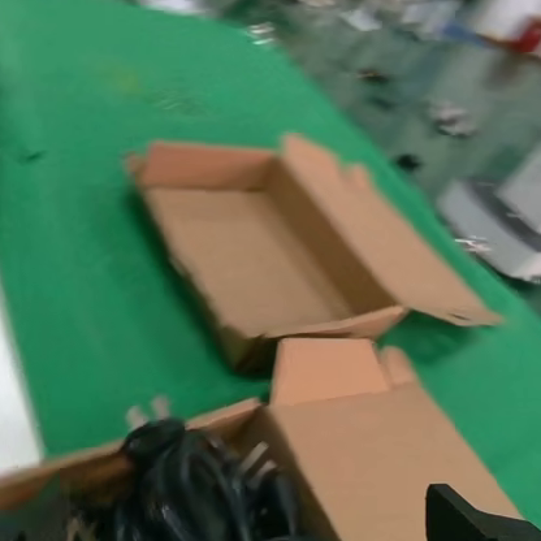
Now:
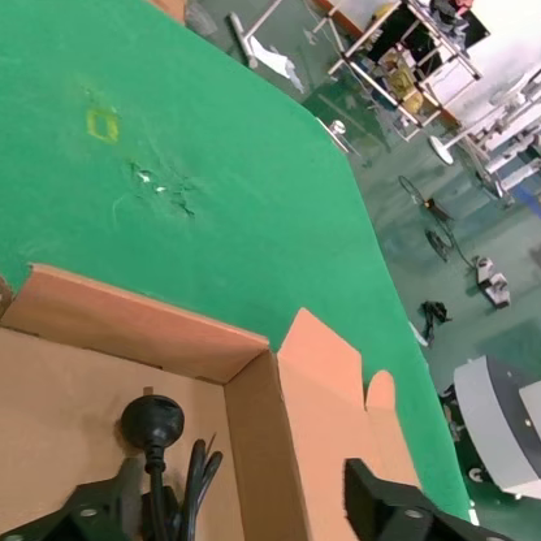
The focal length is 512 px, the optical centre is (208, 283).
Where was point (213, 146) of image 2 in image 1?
[186, 72]
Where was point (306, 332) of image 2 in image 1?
[296, 144]
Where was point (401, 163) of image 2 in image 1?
[327, 48]
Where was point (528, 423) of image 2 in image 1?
[511, 215]
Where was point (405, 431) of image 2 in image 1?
[384, 194]
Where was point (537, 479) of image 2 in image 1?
[536, 253]
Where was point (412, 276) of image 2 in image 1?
[375, 141]
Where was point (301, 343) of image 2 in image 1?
[295, 150]
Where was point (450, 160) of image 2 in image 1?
[368, 27]
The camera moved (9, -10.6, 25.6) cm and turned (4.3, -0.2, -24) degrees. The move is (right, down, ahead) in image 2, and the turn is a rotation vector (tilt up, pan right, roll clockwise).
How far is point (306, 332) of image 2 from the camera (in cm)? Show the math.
Same point in image 1: (296, 144)
Lens distortion: small
Corrected for the turn = (296, 144) rotated by (-4.3, 0.2, 24) degrees = (337, 231)
Disparity in y = 231 - 332 = -101 px
Pixels from centre = 231 - 283 = -52 px
Depth = (focal length × move down - pixels from centre × move ahead) / disparity = (512 × (-10.6) - (-52) × 25.6) / (-101) = (-5427.2 - (-1331.2)) / (-101) = -4096 / (-101) = 40.6 cm
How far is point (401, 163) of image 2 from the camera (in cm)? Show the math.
Same point in image 1: (327, 48)
Lens distortion: small
Corrected for the turn = (327, 48) rotated by (-4.3, 0.2, 24) degrees = (401, 158)
Disparity in y = 158 - 163 = -5 px, too small to triangulate
Estimated depth ≈ 399.5 cm
